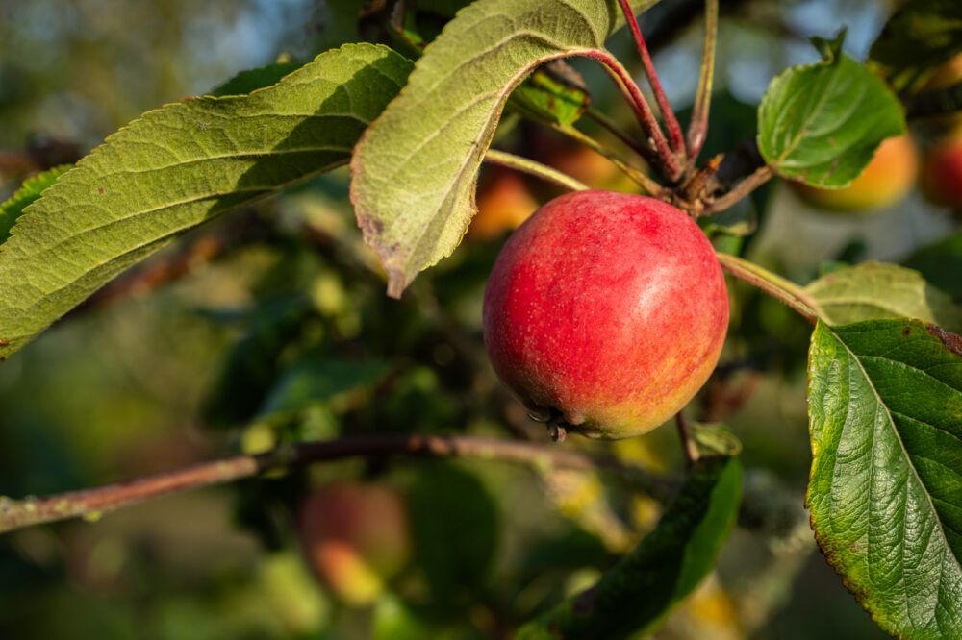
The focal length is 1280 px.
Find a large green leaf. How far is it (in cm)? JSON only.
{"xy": [655, 563], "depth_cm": 29.3}
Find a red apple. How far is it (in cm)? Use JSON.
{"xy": [605, 312], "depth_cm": 24.7}
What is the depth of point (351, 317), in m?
0.474
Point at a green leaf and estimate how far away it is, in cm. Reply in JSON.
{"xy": [453, 530], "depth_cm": 43.9}
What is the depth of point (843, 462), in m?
0.254
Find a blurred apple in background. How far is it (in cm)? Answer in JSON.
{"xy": [872, 181], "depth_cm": 48.1}
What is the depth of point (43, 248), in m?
0.251
